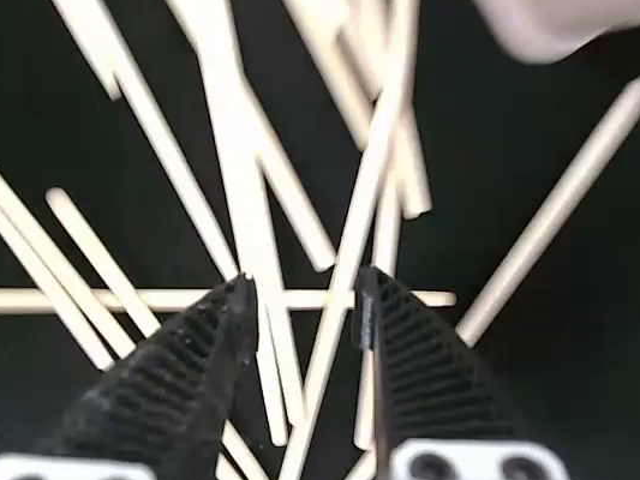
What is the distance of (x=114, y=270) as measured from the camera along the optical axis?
0.169 metres

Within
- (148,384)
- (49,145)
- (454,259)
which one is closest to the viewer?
(148,384)

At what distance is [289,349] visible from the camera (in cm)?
18.4

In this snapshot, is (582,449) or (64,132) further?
(582,449)

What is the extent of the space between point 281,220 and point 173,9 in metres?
0.072

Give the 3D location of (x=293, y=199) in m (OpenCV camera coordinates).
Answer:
(-0.008, -0.013, 0.174)

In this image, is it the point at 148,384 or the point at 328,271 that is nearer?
the point at 148,384

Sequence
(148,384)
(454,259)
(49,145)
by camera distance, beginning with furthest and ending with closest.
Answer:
(454,259), (49,145), (148,384)

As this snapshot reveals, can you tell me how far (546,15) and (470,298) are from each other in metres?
0.094

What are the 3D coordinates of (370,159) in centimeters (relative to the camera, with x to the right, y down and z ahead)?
(1.6, -2.6, 17.6)

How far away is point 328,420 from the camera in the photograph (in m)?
0.191

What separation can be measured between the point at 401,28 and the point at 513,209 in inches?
2.80

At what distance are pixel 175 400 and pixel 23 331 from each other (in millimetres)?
101

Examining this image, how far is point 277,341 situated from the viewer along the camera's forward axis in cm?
18.3

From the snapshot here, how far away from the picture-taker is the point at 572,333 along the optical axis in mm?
201

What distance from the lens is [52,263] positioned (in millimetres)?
165

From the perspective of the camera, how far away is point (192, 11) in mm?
158

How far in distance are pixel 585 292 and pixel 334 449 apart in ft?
0.341

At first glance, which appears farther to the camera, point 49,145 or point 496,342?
point 496,342

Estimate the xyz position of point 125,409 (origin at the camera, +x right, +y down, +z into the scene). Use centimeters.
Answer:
(-3.2, 2.8, 9.0)

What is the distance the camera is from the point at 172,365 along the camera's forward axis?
0.101 m

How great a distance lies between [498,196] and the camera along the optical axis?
187 mm

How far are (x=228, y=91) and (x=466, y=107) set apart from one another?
7.7 cm
